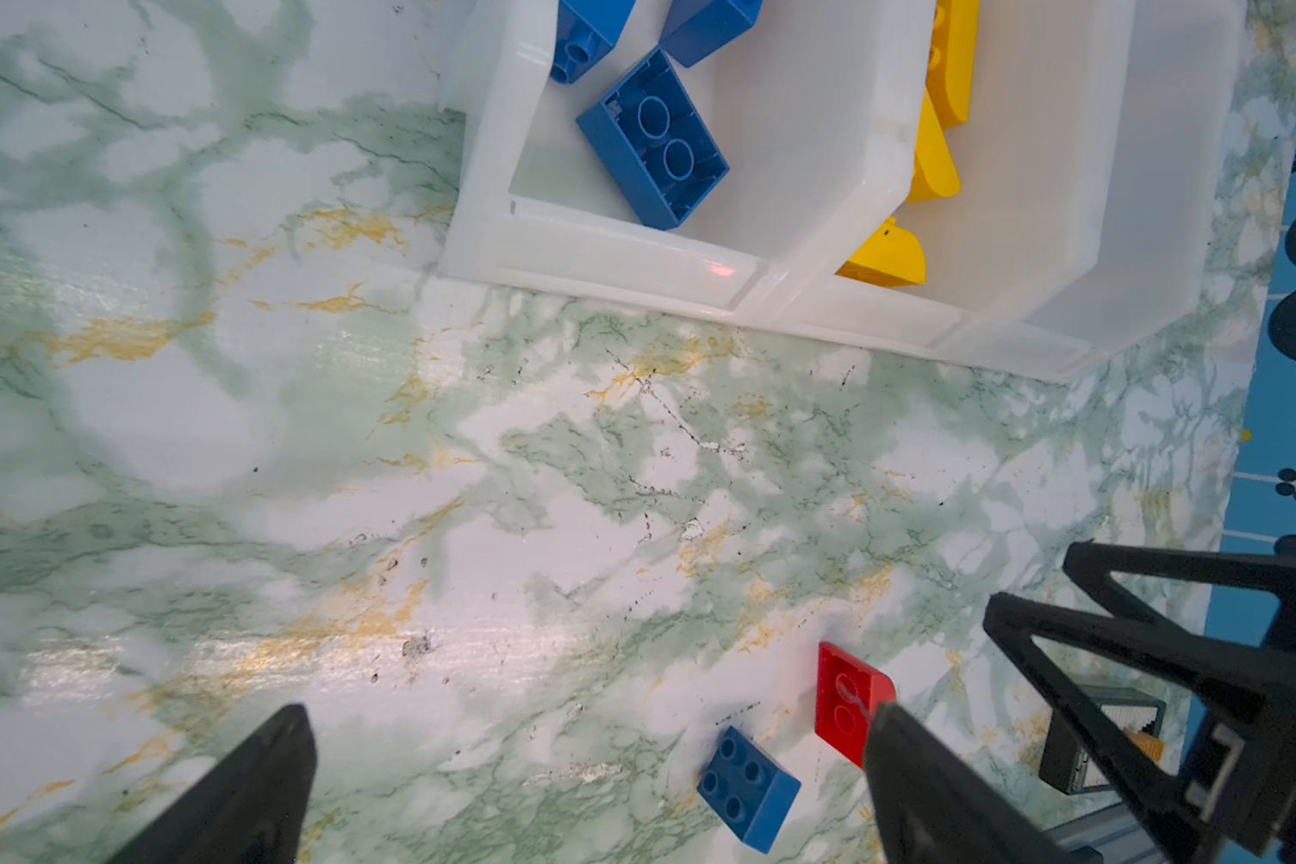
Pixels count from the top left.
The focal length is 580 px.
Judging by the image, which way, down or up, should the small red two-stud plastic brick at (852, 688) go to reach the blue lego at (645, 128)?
up
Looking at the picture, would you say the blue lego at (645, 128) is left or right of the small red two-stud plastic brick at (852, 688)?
left
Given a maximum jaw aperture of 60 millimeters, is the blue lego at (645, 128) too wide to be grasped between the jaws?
nope
